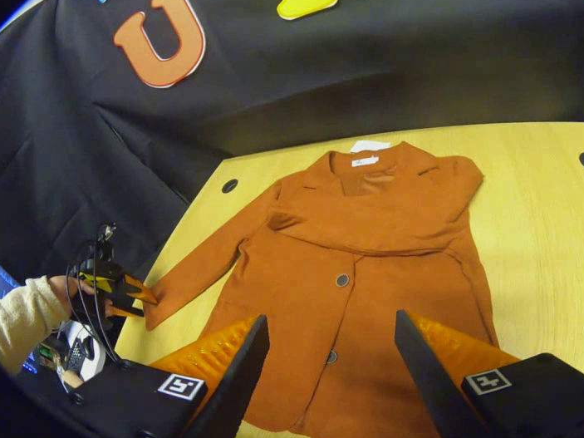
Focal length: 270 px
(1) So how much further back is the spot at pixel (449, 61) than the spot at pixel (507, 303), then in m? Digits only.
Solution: 0.104
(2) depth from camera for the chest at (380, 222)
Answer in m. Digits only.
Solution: 0.375
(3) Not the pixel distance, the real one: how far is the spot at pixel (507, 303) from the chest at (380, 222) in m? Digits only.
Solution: 0.223
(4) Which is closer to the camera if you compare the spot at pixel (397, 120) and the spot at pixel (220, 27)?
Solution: spot at pixel (220, 27)
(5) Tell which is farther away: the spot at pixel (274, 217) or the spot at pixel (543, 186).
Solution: spot at pixel (274, 217)
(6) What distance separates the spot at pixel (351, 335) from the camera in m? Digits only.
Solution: 0.296
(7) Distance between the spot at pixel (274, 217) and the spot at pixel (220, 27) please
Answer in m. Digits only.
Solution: 0.458
